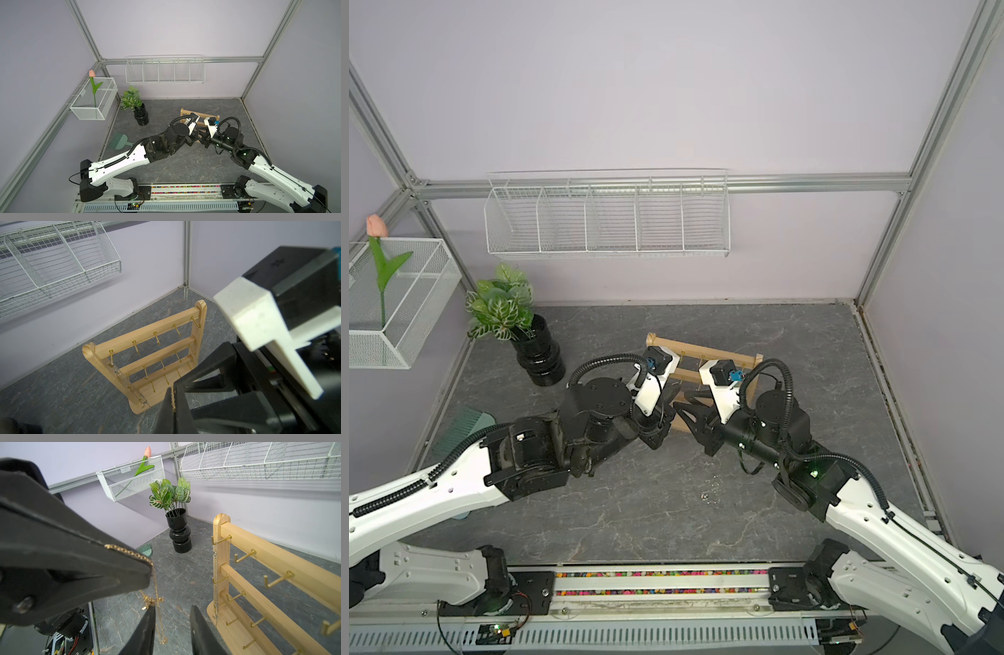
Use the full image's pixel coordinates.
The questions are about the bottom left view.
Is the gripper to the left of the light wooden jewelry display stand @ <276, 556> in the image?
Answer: yes
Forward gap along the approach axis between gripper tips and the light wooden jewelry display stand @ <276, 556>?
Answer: 0.045 m
